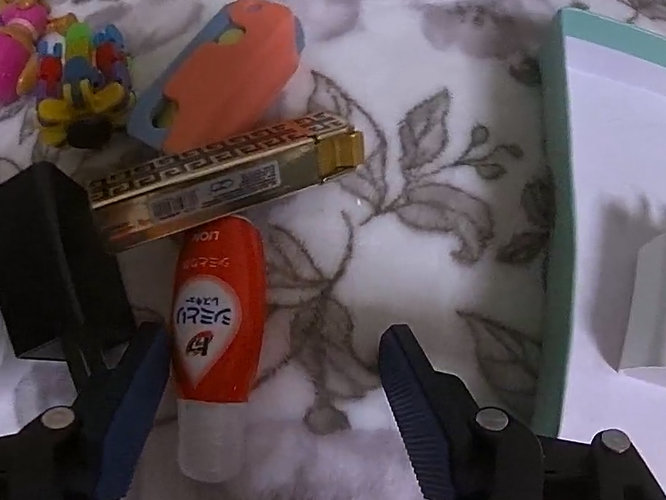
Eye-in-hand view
Prompt: Depth of the orange bottle at <219, 280> from the viewer (cm)?
Response: 11.9 centimeters

Prompt: The orange bottle at <219, 280> width (cm)?
Response: 2.4 centimeters

